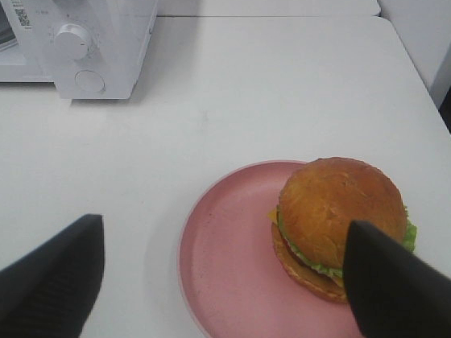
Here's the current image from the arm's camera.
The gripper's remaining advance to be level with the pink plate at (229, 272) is 19.7 centimetres.
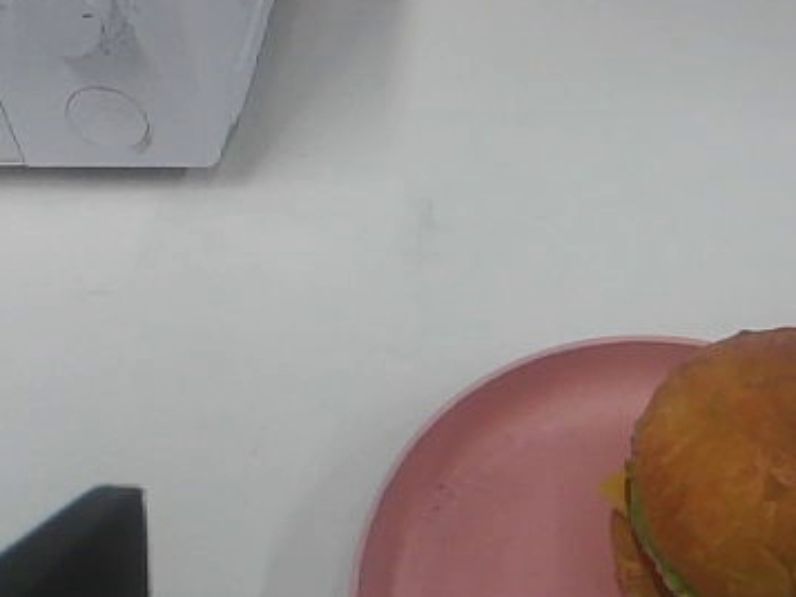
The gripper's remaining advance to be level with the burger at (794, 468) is 16.0 centimetres.
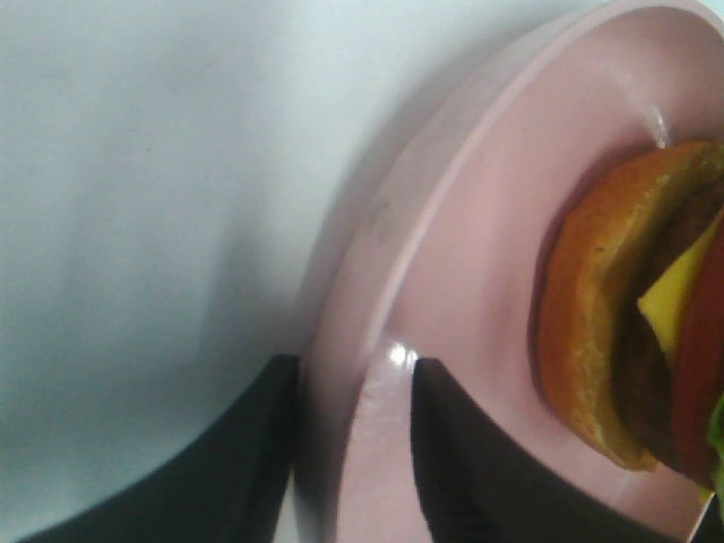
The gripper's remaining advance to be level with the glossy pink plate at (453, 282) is 3.3 centimetres.
